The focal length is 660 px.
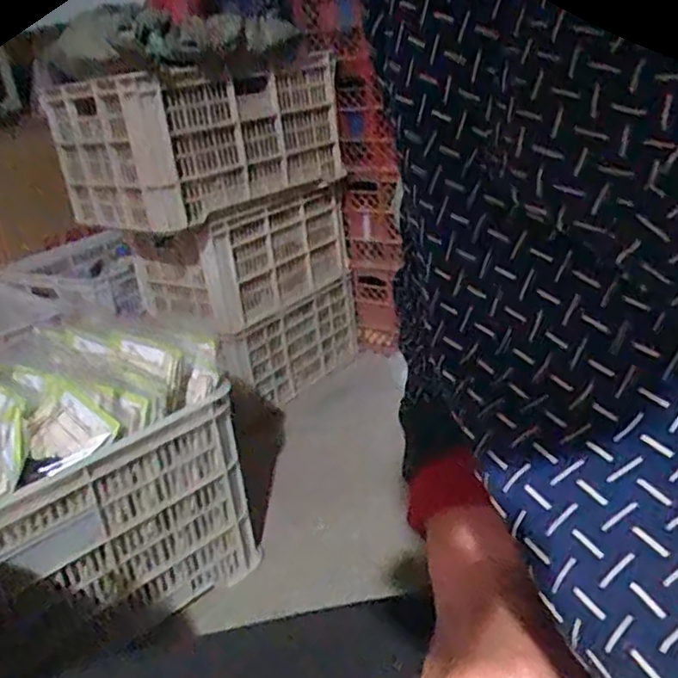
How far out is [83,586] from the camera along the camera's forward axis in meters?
0.835

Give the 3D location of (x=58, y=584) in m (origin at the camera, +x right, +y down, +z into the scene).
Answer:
(-0.342, 0.299, 0.809)

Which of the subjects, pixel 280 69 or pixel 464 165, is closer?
pixel 464 165

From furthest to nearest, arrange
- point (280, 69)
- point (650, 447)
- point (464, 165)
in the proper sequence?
point (280, 69), point (464, 165), point (650, 447)

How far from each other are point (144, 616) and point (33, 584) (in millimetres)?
177

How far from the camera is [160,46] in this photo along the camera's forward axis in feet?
3.823

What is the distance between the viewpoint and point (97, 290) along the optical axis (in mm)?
1526

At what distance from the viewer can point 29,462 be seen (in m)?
0.813

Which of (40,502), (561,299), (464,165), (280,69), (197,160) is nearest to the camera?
(561,299)

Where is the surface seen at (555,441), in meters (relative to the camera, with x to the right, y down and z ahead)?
(0.059, 0.028, 0.181)

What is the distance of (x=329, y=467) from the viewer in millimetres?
1251

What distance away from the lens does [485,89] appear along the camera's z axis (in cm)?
22.5

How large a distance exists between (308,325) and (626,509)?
1.389m

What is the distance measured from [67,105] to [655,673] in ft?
4.233

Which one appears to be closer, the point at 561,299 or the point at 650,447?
the point at 650,447

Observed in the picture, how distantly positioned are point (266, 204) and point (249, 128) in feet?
0.507

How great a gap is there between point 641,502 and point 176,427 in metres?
0.786

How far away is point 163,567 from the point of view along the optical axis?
0.919 meters

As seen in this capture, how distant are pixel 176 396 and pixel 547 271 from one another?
751 millimetres

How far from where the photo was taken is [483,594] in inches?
12.36

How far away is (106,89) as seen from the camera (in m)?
1.074

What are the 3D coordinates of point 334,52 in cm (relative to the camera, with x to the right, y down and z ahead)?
(-1.0, -61.7, 143.2)

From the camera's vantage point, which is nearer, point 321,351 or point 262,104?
point 262,104
